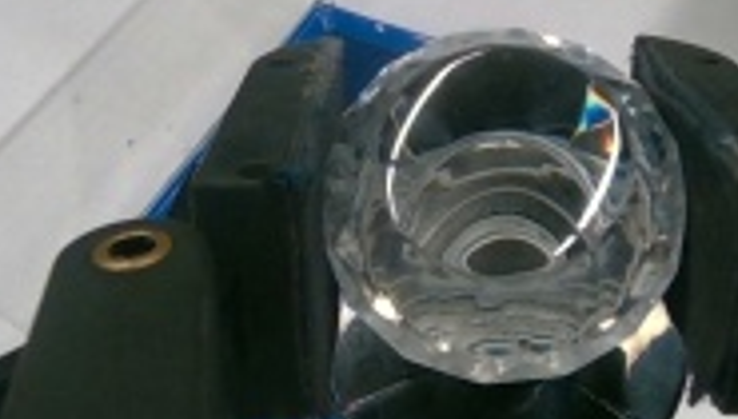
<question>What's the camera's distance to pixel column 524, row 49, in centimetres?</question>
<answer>9.8 cm</answer>
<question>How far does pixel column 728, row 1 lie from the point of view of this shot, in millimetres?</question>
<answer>282 mm</answer>
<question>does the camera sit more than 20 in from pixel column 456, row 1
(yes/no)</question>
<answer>no</answer>
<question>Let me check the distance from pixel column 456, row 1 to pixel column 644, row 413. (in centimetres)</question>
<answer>21.6 cm</answer>
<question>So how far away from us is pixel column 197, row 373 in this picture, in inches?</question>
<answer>2.6 in</answer>
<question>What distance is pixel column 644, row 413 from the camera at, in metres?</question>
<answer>0.106 m</answer>
